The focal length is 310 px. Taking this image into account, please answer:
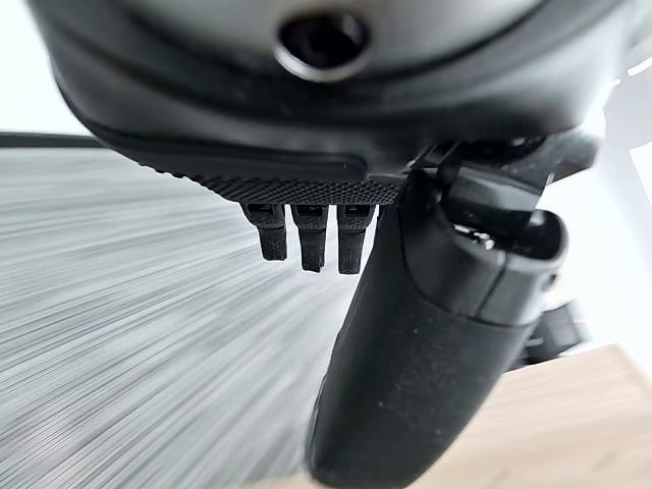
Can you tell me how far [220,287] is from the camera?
0.821 meters

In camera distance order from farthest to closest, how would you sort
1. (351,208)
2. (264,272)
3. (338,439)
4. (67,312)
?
1. (264,272)
2. (67,312)
3. (351,208)
4. (338,439)

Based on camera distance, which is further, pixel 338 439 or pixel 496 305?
pixel 338 439

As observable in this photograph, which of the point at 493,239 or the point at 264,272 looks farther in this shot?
the point at 264,272

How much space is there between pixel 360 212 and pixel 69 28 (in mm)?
92

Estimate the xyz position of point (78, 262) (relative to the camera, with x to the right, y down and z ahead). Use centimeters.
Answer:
(-52.1, 1.4, 62.5)

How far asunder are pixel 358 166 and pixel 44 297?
74.0cm

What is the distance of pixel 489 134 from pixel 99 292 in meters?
0.773

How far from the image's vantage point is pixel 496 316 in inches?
2.37

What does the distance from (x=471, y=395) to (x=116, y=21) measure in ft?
0.296

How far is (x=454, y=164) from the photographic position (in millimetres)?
58

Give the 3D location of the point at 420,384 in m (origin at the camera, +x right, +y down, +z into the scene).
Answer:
(0.018, 0.029, 0.070)

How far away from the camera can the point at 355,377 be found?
78mm

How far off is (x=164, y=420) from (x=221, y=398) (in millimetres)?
116

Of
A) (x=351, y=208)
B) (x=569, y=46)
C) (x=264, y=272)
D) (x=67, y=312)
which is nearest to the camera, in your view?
(x=569, y=46)

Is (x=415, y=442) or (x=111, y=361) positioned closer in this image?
(x=415, y=442)

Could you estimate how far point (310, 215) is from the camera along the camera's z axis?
12.6cm

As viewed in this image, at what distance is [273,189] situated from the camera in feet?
0.279

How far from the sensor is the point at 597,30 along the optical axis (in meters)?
0.041

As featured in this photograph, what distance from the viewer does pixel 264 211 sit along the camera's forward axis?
0.402 ft

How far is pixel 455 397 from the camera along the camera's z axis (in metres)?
0.070

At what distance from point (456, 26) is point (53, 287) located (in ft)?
2.522

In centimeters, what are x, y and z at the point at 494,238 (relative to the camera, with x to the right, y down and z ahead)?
(3.1, -0.3, 6.3)
